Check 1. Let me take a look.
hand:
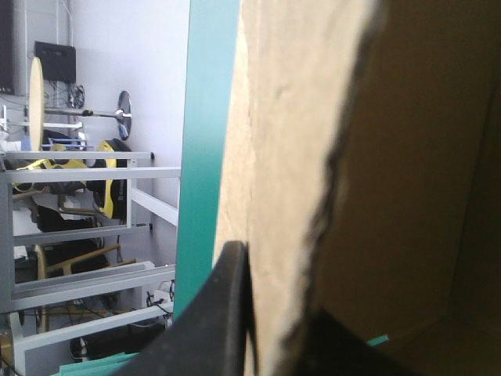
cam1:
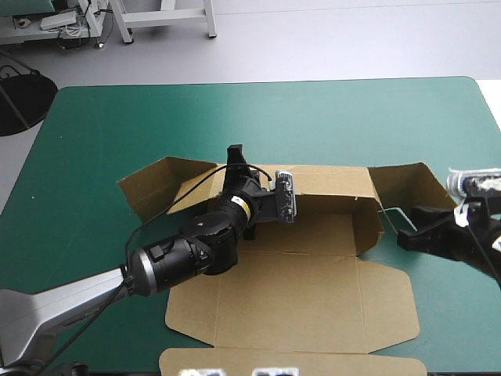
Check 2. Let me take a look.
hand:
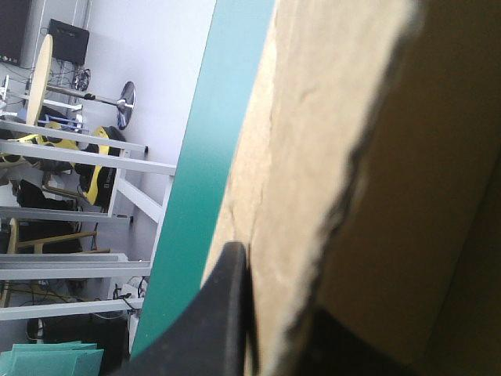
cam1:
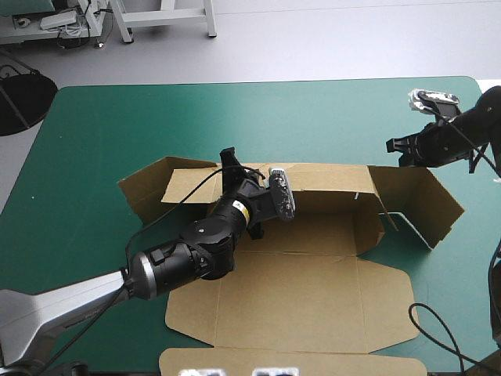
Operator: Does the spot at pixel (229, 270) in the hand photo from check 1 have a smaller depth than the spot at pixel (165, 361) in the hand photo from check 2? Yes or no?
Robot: No
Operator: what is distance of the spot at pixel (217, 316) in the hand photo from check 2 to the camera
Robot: ~7.7 centimetres
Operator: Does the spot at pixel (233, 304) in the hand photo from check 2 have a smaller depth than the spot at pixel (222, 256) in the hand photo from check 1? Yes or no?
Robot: Yes
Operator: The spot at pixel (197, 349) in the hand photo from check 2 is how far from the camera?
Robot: ~6.6 centimetres
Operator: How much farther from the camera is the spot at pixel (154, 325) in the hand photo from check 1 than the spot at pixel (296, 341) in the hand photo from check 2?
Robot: 209.8 centimetres
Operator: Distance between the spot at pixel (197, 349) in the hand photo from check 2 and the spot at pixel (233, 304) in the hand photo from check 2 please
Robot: ~1.7 centimetres
